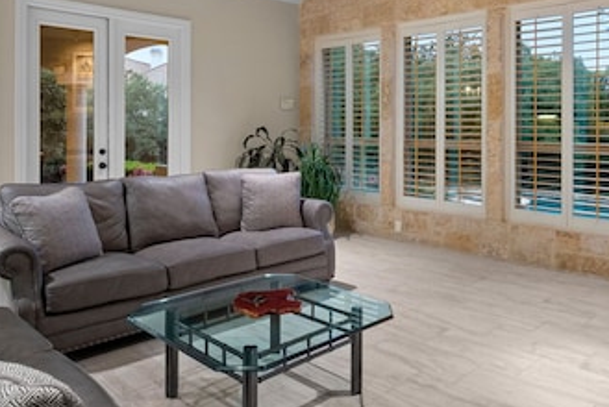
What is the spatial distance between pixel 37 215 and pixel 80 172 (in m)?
1.81

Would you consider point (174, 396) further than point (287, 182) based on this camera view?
No

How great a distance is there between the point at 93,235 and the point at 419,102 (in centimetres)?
332

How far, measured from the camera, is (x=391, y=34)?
18.3 feet

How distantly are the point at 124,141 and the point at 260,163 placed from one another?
1538mm

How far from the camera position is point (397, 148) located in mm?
5725

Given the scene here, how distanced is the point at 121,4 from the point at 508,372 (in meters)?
4.43

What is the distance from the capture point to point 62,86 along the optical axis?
4879 mm

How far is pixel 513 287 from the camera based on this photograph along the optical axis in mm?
4170

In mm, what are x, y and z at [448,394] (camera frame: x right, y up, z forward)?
(688, -882, 2662)

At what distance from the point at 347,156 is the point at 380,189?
1.99ft

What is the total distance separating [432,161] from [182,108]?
2.58m

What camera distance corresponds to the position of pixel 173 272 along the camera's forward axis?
348cm

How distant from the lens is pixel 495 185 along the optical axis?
490cm

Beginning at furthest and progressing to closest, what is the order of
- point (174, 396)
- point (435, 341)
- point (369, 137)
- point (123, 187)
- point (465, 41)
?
point (369, 137) > point (465, 41) > point (123, 187) > point (435, 341) > point (174, 396)

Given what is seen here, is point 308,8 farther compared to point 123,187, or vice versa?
point 308,8

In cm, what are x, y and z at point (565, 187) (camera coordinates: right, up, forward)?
(220, 14, 445)

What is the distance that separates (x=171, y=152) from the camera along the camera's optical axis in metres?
5.68

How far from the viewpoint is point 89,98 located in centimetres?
504

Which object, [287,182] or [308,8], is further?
[308,8]

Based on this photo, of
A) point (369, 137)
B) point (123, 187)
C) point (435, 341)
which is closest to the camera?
point (435, 341)

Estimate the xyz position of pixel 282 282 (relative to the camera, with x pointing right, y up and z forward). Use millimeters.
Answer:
(-109, -421, 3185)

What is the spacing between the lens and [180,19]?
5.49 meters
